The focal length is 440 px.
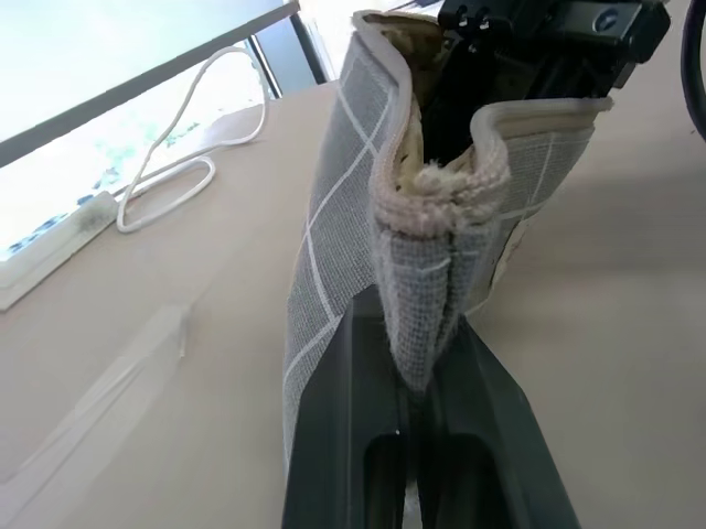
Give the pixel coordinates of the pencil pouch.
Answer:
(364,254)

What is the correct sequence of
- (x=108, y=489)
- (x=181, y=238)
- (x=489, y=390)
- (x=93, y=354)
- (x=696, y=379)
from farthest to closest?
(x=181, y=238)
(x=93, y=354)
(x=108, y=489)
(x=696, y=379)
(x=489, y=390)

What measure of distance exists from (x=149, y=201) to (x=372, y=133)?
18.05 inches

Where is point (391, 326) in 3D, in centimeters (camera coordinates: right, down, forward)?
(0.6, 0.9, 6.5)

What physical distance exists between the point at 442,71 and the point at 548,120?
5.8 cm

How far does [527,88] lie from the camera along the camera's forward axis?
0.130 metres

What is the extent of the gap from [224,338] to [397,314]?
182 millimetres

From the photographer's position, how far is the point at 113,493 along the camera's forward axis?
17.1cm

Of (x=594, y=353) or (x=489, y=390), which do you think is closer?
(x=489, y=390)

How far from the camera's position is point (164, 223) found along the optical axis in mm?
423

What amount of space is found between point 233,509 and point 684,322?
15.8 centimetres

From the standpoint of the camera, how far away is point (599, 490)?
0.107 m

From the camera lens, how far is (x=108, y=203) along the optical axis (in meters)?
0.489

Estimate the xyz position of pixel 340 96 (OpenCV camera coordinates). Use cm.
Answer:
(-0.4, -5.2, 13.1)

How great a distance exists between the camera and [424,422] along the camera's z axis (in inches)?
2.49

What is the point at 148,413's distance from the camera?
0.202 meters

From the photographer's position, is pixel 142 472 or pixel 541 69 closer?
pixel 541 69

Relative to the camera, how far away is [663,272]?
0.504 ft
